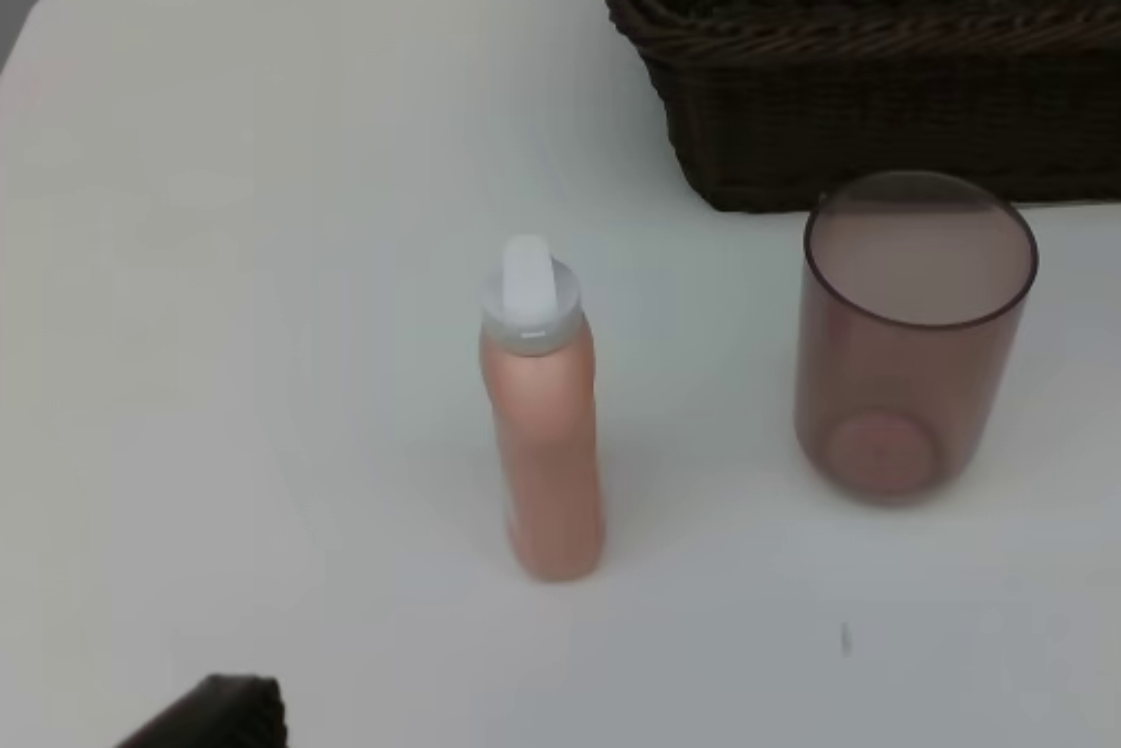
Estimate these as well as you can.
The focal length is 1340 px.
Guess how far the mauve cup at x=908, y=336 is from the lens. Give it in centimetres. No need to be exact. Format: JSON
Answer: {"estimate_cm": 38}
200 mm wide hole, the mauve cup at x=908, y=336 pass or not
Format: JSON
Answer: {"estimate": true}
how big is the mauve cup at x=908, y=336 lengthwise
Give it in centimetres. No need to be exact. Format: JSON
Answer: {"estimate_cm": 11}
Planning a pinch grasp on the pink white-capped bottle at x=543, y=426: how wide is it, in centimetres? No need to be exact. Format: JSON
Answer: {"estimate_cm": 3}
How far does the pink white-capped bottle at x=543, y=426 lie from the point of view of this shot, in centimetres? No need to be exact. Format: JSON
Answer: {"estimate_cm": 38}
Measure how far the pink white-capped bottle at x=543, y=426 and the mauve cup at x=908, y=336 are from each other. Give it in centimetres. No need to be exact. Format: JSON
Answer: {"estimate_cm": 11}
